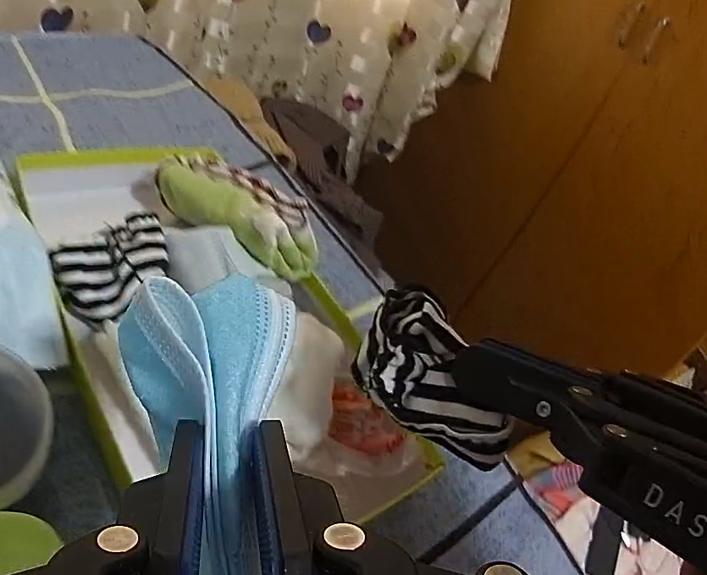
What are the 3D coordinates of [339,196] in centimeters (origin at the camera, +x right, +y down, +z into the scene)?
(-2.0, -15.0, 86.1)

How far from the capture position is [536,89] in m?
0.915

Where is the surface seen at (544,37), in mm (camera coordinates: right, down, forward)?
(393, -467, 876)

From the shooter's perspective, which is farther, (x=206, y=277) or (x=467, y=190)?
(x=467, y=190)

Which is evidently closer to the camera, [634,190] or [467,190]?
[634,190]

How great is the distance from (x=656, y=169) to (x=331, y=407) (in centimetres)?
82.5

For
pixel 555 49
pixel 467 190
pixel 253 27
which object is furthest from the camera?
pixel 467 190

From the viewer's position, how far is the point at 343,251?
39.6 cm

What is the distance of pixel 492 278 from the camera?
1.068 m

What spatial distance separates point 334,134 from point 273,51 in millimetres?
211

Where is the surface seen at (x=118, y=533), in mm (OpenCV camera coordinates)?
(-36, 40, 71)

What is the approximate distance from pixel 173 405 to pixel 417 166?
105.4cm

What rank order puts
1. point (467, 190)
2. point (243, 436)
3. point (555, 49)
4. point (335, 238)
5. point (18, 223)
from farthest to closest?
1. point (467, 190)
2. point (555, 49)
3. point (335, 238)
4. point (18, 223)
5. point (243, 436)

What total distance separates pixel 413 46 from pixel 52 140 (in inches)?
29.15

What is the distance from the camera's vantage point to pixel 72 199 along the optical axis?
12.31 inches

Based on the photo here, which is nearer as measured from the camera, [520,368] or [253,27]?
[520,368]

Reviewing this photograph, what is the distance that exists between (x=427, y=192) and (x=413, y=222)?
3.00 inches

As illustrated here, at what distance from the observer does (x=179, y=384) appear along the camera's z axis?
11.8cm

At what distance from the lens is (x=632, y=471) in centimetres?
11.5

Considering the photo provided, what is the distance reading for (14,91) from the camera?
0.383 metres

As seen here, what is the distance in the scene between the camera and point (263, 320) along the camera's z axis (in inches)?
5.10

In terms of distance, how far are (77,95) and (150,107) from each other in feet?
0.238

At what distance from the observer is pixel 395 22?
87.4cm
